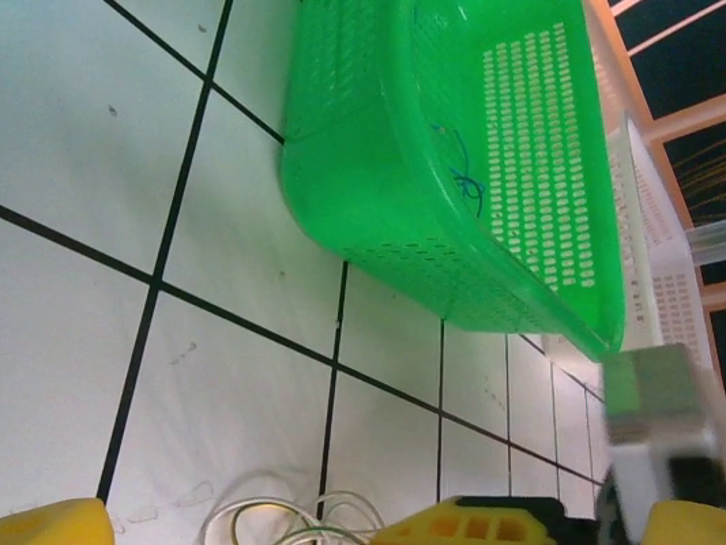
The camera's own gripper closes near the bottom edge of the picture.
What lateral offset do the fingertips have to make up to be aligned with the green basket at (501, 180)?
Right by 0.102 metres.
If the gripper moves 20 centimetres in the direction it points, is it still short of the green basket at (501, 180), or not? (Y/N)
Y.
